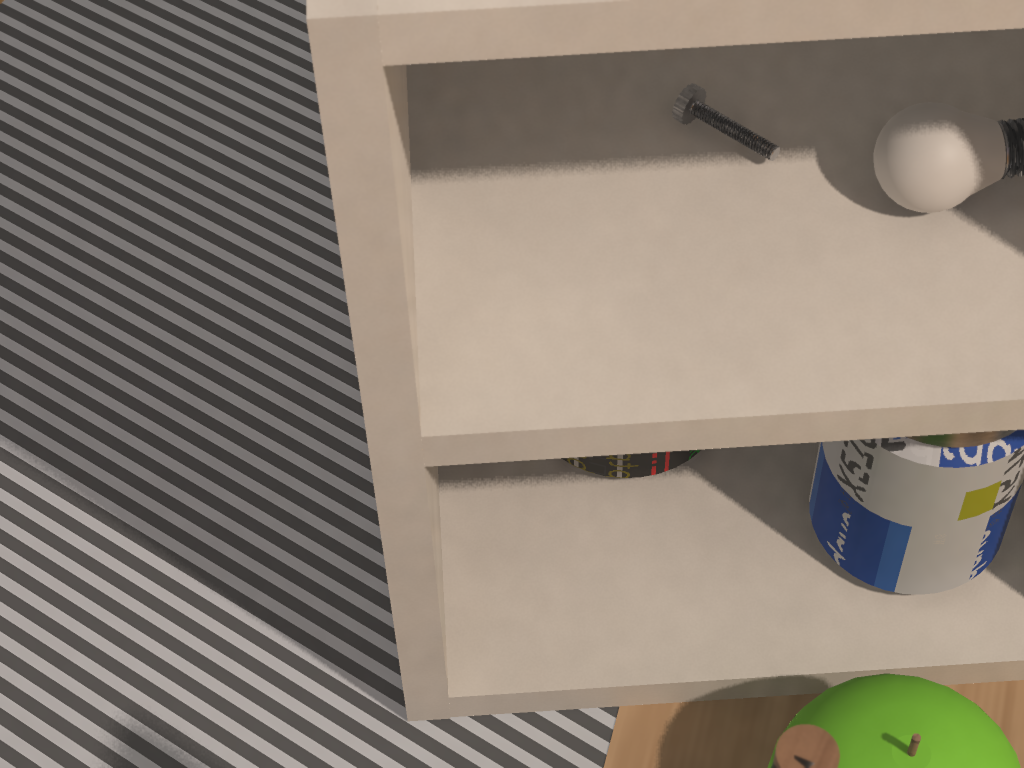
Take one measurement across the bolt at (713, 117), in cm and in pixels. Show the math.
Actual size ≈ 3.4 cm
Edge pixels: (678, 97), (777, 154)
Size in the image = √((777 − 678)² + (154 − 97)²) = 114 px
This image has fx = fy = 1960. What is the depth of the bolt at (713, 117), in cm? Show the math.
Depth = focal length × actual size ÷ size in the image = 1960 × 3.4 ÷ 114 = 58.5 cm
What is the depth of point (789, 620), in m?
0.658
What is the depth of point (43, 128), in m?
0.819
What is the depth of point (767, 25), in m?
0.407
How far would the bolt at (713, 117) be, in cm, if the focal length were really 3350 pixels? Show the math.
Depth = focal length × actual size ÷ size in the image = 3350 × 3.4 ÷ 114 = 99.9 cm
